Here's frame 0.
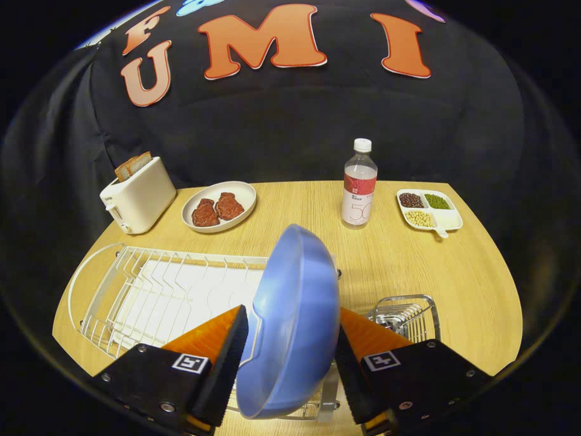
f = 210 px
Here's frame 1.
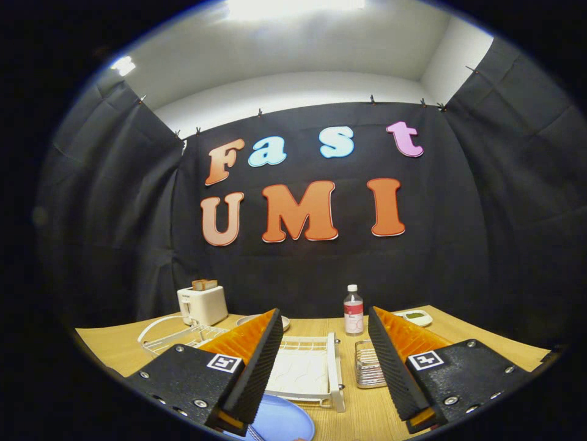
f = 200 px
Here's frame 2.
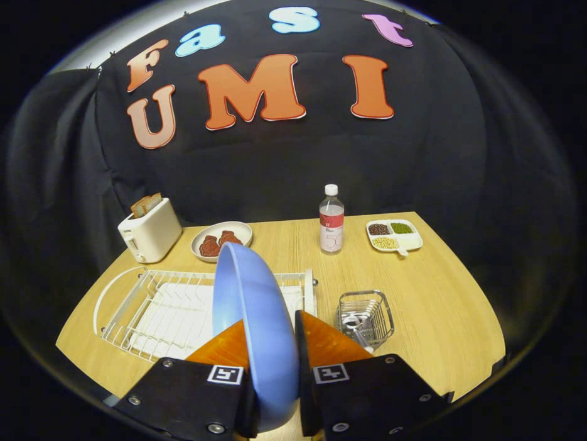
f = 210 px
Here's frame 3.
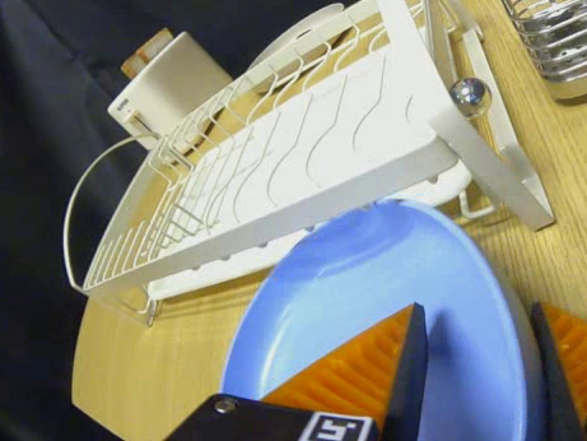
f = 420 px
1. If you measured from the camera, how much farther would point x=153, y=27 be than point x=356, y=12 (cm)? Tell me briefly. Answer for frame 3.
Roughly 56.6 centimetres farther from the camera.
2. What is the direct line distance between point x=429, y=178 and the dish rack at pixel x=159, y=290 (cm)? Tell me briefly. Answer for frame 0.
Close to 80.1 centimetres.
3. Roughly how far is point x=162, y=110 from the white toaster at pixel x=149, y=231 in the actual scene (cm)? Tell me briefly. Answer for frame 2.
Around 54.2 centimetres.
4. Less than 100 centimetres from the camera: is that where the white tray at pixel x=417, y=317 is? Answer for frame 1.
yes
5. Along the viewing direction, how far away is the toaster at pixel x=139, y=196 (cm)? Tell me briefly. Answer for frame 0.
Maybe 41.3 centimetres.
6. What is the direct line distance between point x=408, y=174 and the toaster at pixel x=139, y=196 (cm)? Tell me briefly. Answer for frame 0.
approx 76.8 centimetres
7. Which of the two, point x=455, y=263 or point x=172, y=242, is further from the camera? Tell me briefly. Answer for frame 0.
Point x=172, y=242 is the more distant one.
